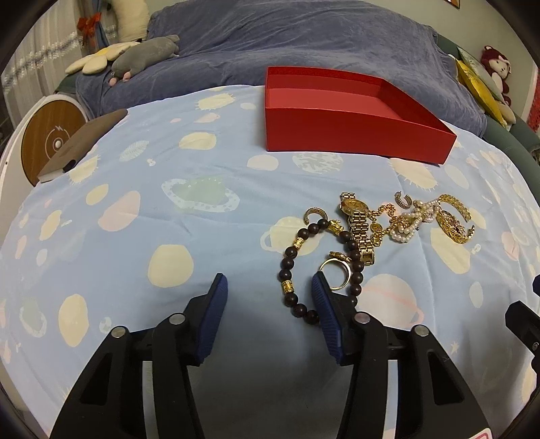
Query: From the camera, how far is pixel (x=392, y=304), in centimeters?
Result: 11.2
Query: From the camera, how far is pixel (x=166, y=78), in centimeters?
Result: 63.7
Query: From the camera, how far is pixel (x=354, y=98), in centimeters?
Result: 32.5
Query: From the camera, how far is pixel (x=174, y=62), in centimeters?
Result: 67.8
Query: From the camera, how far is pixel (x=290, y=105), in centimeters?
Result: 28.5
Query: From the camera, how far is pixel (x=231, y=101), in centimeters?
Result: 29.7
